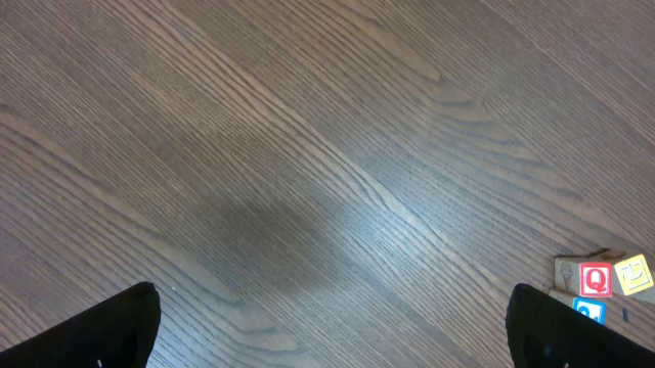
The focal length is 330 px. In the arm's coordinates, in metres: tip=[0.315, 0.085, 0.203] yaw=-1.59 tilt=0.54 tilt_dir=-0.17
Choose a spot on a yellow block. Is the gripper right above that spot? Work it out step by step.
Yellow block: pixel (630, 269)
Where the gripper would land: (306, 239)
Error right in the picture ≈ 0.292 m
Error up in the picture ≈ -0.023 m
Picture right, in the arm's axes = (cos(yaw), sin(yaw)) = (cos(-1.59), sin(-1.59)) = (-0.019, -1.000)
Picture up, in the arm's axes = (-sin(yaw), cos(yaw)) = (1.000, -0.019)
Move = error right * picture right + error up * picture up = 0.292 * (-0.019, -1.000) + (-0.023) * (1.000, -0.019) = (-0.029, -0.292) m
New position = tip + move = (0.315, 0.085) + (-0.029, -0.292) = (0.286, -0.207) m
Distance to move = sqrt((-0.029)^2 + (-0.292)^2) = 0.293 m
Lined up (within 0.02 m)? 0.293 >= 0.02, so no
